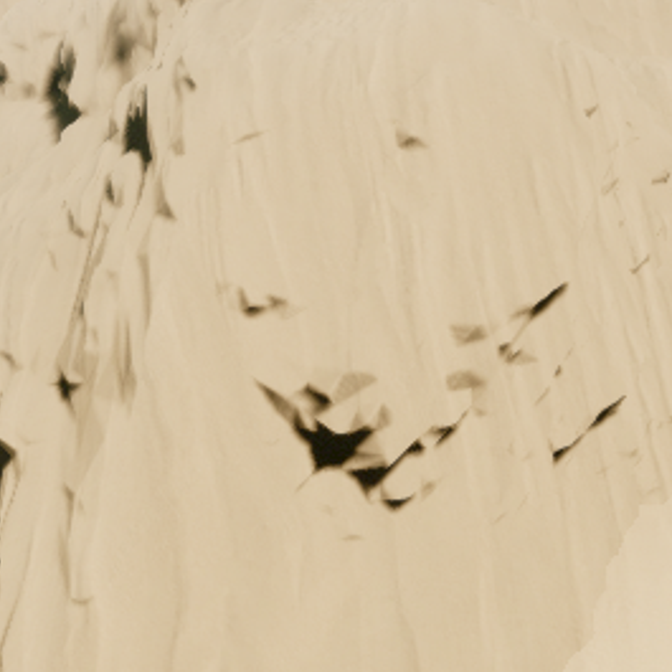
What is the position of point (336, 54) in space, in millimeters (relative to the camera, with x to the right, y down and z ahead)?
(4, -5488, 15064)

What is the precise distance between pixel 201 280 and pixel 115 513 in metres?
3.99

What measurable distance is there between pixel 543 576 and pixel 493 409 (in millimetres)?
2797

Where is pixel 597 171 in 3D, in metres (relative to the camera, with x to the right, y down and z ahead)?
(5.26, -3.39, 16.03)

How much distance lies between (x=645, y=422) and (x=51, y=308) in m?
12.0

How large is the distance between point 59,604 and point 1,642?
1.47m

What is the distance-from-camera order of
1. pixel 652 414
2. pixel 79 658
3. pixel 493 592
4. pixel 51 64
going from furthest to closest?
pixel 51 64, pixel 652 414, pixel 493 592, pixel 79 658

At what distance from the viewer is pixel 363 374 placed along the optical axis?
13499 millimetres

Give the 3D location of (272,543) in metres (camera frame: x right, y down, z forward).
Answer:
(-1.06, 3.36, 14.20)

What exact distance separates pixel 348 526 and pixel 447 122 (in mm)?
7219

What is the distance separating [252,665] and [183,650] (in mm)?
1075

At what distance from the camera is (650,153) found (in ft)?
59.8

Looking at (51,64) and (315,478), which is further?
(51,64)

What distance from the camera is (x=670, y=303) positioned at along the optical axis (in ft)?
60.6

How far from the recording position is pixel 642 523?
16.4 m

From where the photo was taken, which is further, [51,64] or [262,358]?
[51,64]

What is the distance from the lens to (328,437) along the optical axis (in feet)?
46.9

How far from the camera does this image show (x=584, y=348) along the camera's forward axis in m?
14.9

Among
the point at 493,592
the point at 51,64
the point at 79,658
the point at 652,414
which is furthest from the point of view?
the point at 51,64

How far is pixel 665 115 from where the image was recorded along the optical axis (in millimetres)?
21856

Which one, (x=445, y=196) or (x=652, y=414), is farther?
(x=652, y=414)

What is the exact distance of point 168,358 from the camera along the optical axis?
13729 millimetres

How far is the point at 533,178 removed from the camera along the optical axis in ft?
46.0
